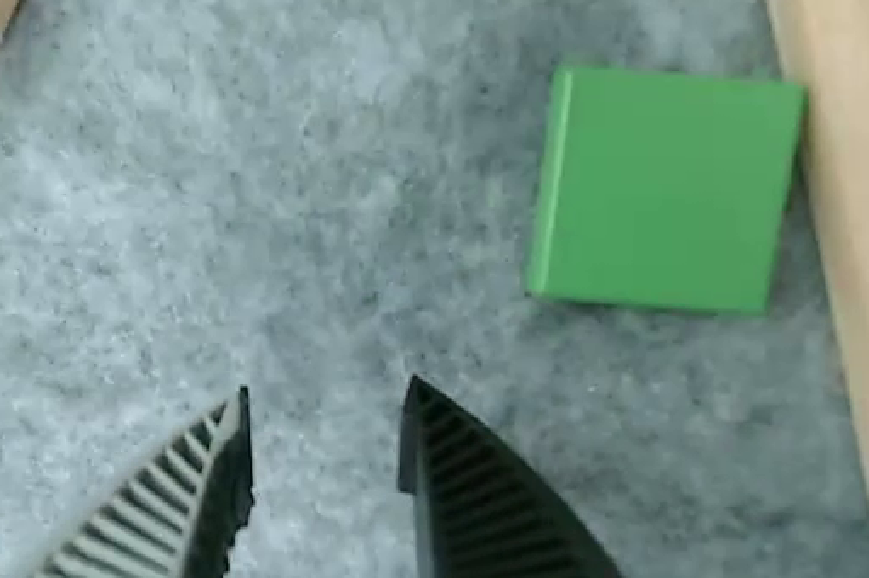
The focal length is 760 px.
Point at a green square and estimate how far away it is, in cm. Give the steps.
Pixel: (665, 164)
Edge pixels: (543, 177), (784, 202)
Size in the image = √((784 − 543)² + (202 − 177)²) = 242 px
True size ≈ 3.6 cm
Distance from the camera = focal length × true size ÷ size in the image = 760 × 3.6 ÷ 242 = 11.3 cm
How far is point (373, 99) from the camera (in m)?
0.130
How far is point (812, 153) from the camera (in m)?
0.118
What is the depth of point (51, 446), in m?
0.147
